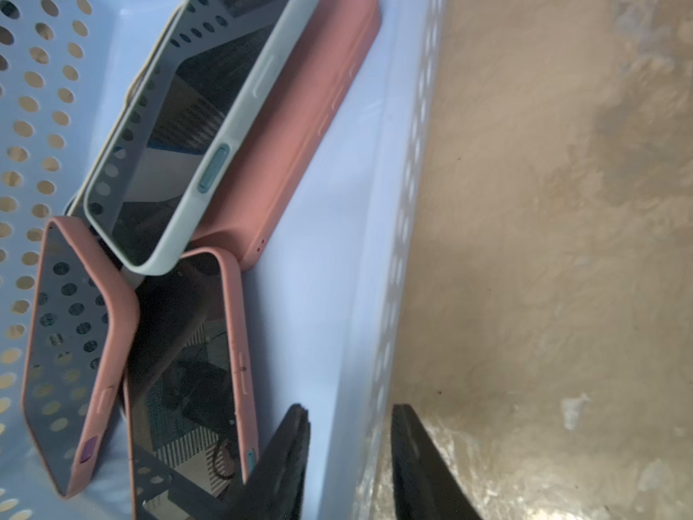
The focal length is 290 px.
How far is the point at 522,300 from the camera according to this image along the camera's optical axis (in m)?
0.116

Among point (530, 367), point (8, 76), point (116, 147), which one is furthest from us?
point (8, 76)

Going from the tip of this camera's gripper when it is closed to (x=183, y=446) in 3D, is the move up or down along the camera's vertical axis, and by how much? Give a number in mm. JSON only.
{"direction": "down", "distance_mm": 36}

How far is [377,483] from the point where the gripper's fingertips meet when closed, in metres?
0.052

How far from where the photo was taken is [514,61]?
12.6cm

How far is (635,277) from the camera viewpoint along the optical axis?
0.105 meters

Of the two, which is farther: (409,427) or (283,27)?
(283,27)

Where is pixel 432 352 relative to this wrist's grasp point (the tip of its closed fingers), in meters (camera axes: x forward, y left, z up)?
(0.031, -0.035, 0.013)

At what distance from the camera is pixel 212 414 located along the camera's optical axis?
0.142m

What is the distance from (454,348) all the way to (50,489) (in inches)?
9.13

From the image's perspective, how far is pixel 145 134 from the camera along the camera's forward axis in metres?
0.137

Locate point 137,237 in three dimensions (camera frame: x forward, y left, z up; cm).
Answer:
(13.2, 9.3, 0.9)

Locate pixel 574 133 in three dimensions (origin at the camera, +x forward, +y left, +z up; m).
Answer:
(0.116, -0.092, 0.048)

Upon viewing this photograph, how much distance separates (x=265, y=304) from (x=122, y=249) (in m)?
0.066

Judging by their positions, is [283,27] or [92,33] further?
[92,33]

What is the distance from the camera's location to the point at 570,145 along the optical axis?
11.6 centimetres

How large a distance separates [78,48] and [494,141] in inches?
10.73

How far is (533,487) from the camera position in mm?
109

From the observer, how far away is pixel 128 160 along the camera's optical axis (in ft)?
0.450

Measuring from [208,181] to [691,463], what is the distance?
19.7 centimetres

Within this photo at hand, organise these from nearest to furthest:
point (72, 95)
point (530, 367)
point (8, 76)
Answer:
point (530, 367)
point (8, 76)
point (72, 95)

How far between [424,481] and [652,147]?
0.135 m

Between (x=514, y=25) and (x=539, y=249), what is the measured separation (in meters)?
0.094

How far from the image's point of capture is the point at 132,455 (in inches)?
5.94

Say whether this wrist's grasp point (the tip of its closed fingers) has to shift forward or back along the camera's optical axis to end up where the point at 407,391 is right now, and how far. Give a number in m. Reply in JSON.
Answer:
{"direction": "forward", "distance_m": 0.032}

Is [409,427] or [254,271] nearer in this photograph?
[409,427]

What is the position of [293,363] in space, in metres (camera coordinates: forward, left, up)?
(0.142, 0.026, -0.046)
